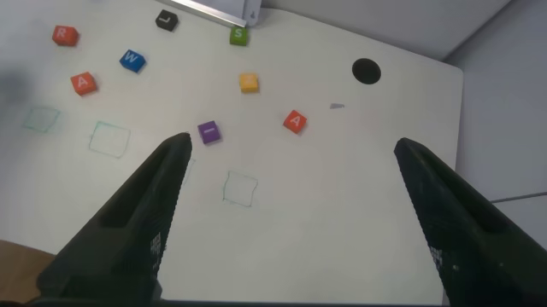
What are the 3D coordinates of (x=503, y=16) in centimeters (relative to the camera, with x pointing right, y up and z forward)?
(41.8, 25.2, 49.4)

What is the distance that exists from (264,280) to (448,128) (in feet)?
1.447

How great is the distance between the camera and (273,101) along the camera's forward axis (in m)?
0.506

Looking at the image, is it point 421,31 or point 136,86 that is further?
point 421,31

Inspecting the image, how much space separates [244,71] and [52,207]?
0.381 meters

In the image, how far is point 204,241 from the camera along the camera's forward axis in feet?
1.393

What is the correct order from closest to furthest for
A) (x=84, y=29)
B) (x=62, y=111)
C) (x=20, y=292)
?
(x=62, y=111)
(x=84, y=29)
(x=20, y=292)

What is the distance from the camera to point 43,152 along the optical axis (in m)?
0.436

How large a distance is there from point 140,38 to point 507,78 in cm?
64.5

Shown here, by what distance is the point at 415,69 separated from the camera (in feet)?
1.840

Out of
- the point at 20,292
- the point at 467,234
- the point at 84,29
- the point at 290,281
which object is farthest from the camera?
the point at 20,292

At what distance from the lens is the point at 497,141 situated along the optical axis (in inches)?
17.65

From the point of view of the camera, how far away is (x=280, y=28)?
552 millimetres

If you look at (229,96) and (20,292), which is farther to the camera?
(20,292)

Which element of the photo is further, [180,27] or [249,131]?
[180,27]

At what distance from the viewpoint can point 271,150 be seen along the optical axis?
1.570 ft

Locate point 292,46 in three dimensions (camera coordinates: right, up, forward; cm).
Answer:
(4.2, 21.7, 54.3)

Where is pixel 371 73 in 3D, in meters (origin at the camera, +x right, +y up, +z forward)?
(0.197, 0.164, 0.545)

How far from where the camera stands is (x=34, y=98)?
0.459 m

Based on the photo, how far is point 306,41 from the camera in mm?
550

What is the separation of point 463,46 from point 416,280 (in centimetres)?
48.7

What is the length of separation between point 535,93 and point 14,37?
85.4 cm

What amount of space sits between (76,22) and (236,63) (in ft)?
0.998
